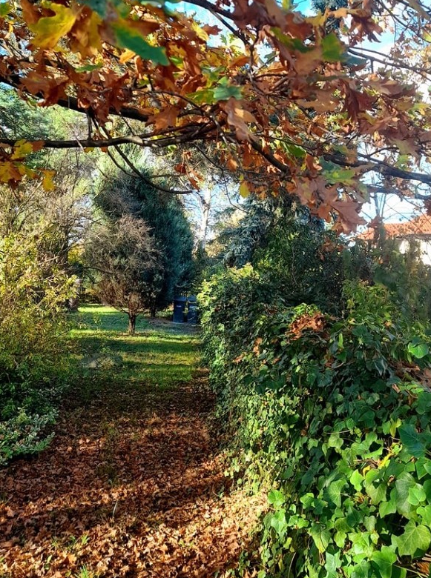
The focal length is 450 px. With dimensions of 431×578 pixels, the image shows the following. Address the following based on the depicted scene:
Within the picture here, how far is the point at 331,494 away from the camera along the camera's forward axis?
2.10 metres

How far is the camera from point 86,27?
2.88 feet

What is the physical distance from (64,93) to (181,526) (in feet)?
12.1

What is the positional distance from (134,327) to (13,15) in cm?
1267

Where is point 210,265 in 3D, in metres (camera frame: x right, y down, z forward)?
(-0.15, -0.79, 14.33)

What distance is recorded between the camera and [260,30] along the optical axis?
5.12 ft

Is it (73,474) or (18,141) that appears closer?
(18,141)

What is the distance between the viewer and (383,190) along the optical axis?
2.38 m

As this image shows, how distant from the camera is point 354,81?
59.7 inches

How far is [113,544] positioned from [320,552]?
2.28 m

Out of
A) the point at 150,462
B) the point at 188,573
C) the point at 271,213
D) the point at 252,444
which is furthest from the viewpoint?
the point at 271,213

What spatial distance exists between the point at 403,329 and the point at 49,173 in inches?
92.4

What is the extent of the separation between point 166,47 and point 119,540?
3779 millimetres

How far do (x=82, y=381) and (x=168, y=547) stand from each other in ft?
16.5

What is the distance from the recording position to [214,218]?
2914cm

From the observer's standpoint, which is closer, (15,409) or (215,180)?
(215,180)

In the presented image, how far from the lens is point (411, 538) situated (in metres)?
1.69

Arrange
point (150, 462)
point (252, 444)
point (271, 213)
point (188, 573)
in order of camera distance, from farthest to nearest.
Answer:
point (271, 213) > point (150, 462) > point (252, 444) > point (188, 573)

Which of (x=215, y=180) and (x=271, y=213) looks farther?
(x=271, y=213)

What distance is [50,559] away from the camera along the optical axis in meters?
3.71

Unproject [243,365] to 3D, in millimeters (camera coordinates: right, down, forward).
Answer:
(308, 794, 4936)

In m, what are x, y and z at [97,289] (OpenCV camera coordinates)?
(-3.66, -0.05, 14.37)

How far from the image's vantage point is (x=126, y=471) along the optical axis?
513 cm
